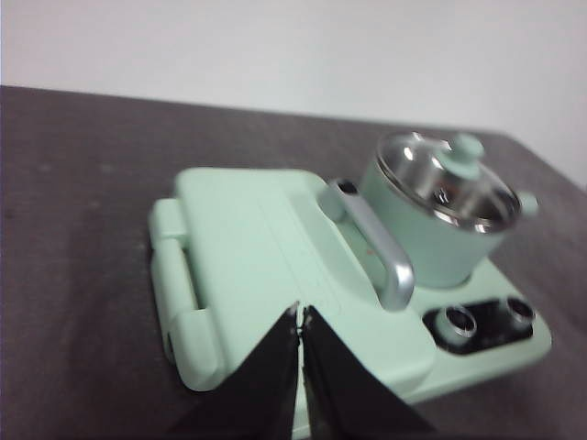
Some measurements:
Measured across, the mint-green knob at [459, 160] comes to 4 centimeters.
Looking through the camera, the mint-green knob at [459, 160] is about 41 centimeters away.
